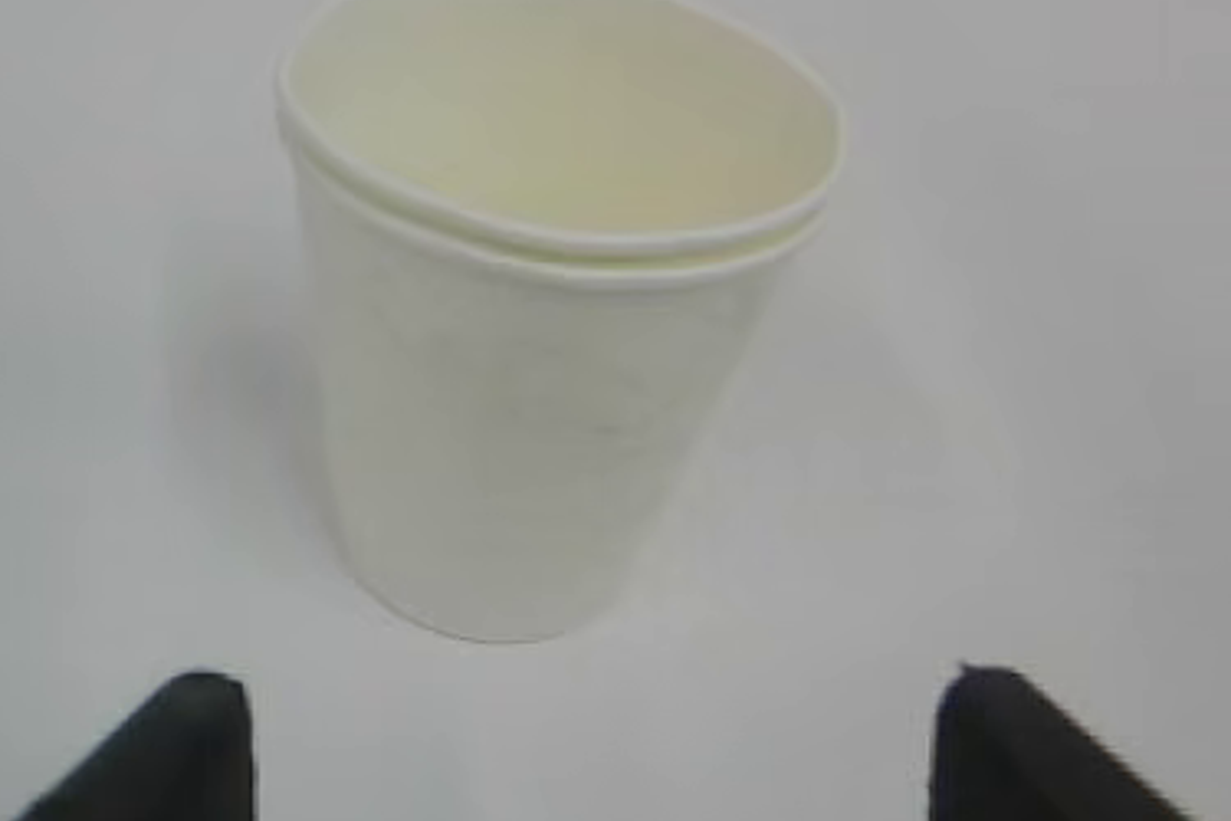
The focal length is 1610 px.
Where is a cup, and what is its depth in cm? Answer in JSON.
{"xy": [559, 175], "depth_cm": 25.6}
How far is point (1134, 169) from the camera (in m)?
0.386
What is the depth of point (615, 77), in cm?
24.8
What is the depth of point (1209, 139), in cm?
40.1
